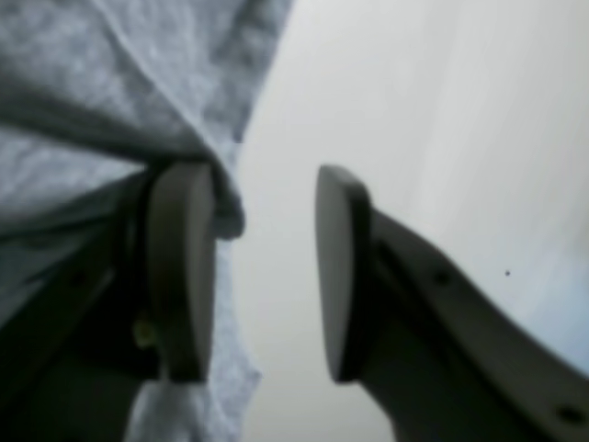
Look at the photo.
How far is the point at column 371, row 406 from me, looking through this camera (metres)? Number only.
0.273
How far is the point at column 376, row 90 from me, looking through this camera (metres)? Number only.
0.223
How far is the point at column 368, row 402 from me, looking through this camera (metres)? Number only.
0.271
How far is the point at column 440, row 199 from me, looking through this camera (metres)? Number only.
0.275
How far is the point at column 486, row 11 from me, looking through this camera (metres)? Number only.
0.267
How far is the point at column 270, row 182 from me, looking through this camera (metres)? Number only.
0.193
